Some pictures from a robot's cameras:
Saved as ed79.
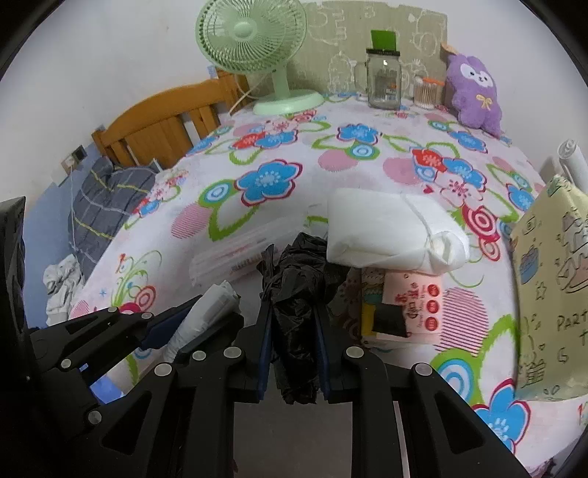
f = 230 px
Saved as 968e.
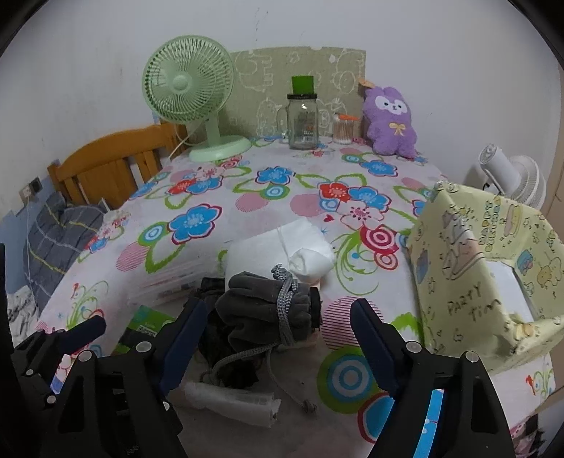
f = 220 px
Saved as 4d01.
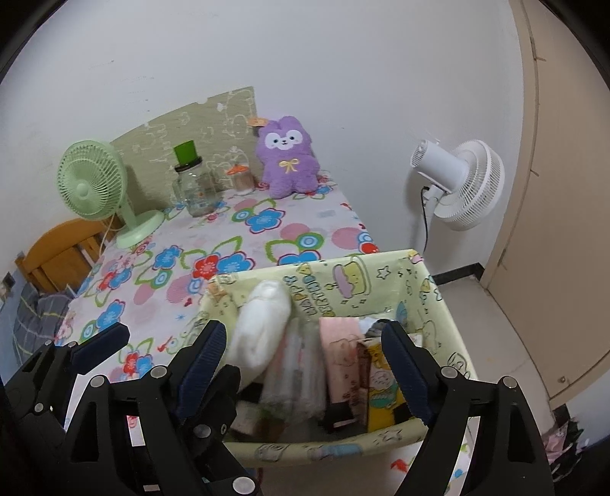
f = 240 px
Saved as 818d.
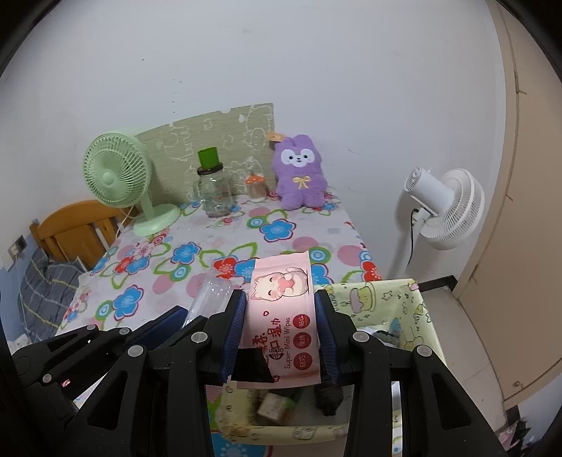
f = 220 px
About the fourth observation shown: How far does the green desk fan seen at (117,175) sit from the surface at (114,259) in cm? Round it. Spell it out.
Twenty-three centimetres
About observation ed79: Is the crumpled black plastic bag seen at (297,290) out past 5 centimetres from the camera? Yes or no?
Yes
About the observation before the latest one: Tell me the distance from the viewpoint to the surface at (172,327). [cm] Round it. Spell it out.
Twenty-nine centimetres
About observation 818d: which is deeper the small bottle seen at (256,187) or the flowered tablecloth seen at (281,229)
The small bottle
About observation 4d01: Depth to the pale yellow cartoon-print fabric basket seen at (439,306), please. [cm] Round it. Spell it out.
Fifteen centimetres
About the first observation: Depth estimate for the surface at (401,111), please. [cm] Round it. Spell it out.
Thirty-eight centimetres
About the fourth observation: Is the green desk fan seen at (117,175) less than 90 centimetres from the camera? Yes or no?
Yes
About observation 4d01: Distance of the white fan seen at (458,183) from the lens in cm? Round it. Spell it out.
Fifty-two centimetres
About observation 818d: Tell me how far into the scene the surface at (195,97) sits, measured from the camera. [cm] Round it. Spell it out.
Fifty-one centimetres
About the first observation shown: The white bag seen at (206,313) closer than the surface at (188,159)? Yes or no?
Yes
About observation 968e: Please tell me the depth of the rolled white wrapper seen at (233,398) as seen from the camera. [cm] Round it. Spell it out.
Eleven centimetres
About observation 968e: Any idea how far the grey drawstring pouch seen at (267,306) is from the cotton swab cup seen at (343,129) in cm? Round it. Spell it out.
Fifty-four centimetres
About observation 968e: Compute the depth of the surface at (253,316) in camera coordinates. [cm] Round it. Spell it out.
Twelve centimetres
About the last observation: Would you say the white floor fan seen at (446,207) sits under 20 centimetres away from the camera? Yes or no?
No
